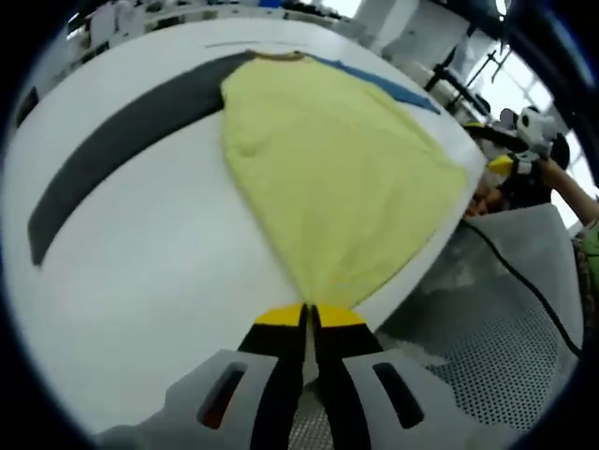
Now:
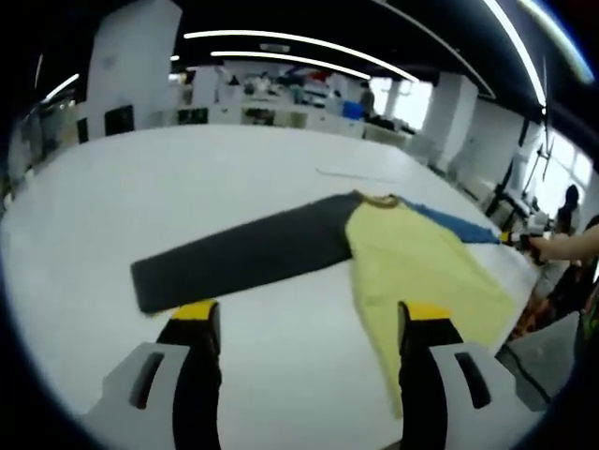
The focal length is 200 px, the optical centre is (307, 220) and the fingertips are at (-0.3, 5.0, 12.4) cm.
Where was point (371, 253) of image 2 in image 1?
[250, 101]
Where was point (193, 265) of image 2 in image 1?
[64, 183]
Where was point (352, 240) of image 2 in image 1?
[227, 91]
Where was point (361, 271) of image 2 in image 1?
[231, 118]
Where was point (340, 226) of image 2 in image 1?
[216, 81]
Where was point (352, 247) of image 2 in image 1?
[225, 98]
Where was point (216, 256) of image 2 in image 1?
[82, 159]
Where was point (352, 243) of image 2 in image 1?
[227, 93]
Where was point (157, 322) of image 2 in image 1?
[44, 268]
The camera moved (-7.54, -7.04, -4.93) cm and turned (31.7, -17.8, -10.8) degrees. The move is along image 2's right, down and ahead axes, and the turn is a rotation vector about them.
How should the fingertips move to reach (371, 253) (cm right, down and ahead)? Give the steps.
In image 1: (250, 101)
Lens distortion: too large to triangulate
Depth ≈ 29.8 cm
Right of the camera ≈ 9.9 cm
Down from the camera ≈ 5.2 cm
Offset = (right, down, depth) - fingertips = (9.9, 5.2, 29.8) - (-0.3, 5.0, 12.4) = (10.2, 0.2, 17.4) cm
If I closed now, would that point be between the fingertips? no
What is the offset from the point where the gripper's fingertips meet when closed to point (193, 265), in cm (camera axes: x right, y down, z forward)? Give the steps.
In image 1: (64, 183)
Lens distortion: too large to triangulate
Depth ≈ 22.1 cm
Right of the camera ≈ -14.7 cm
Down from the camera ≈ 5.8 cm
Offset = (right, down, depth) - fingertips = (-14.7, 5.8, 22.1) - (-0.3, 5.0, 12.4) = (-14.4, 0.8, 9.7) cm
If I closed now, would that point be between the fingertips? no
